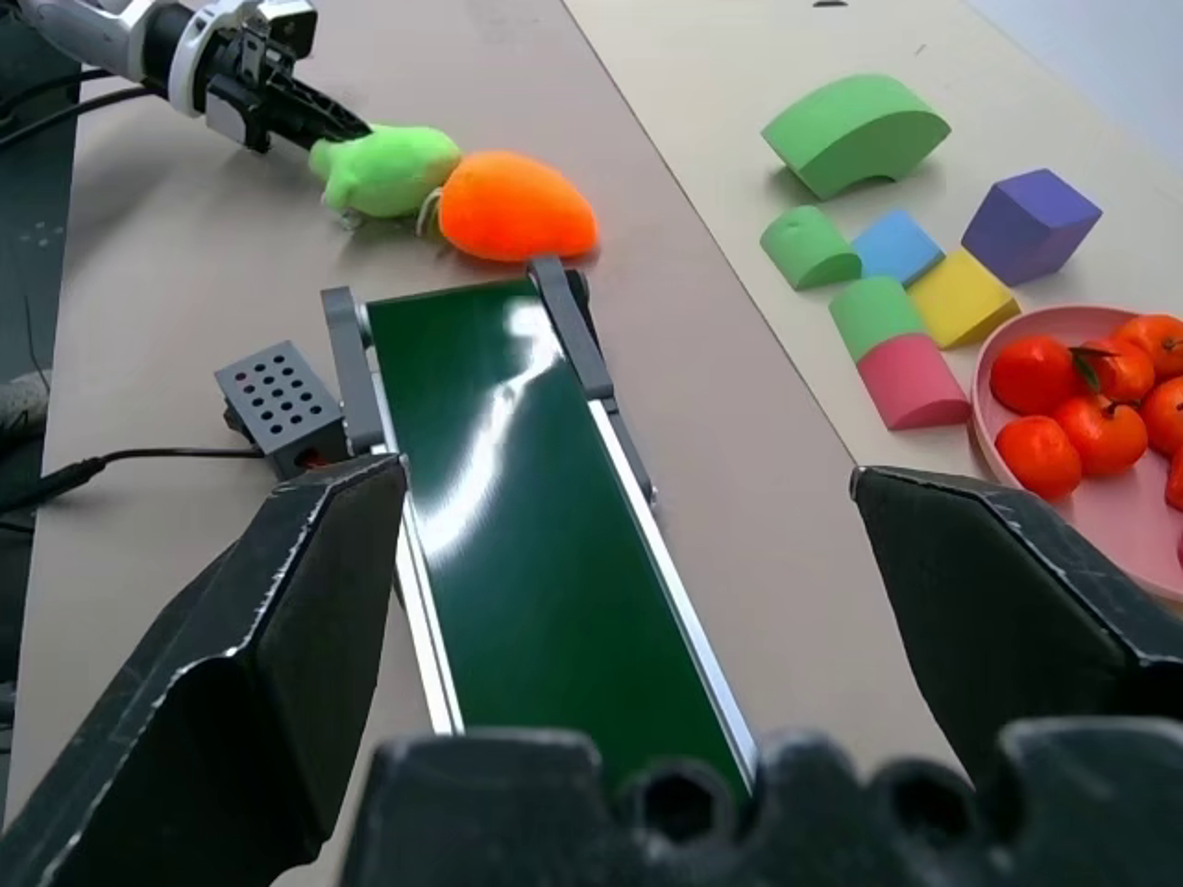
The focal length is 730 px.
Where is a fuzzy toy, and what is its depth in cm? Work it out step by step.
Location: (379, 174)
Opposite edges: (313, 171), (451, 171)
Size in pixels = 451 − 313 = 138 px
True size ≈ 8.7 cm
Distance from the camera = focal length × true size / size in pixels = 730 × 8.7 / 138 = 46.0 cm
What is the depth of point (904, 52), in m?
0.663
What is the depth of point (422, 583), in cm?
26.5
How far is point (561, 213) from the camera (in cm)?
44.1
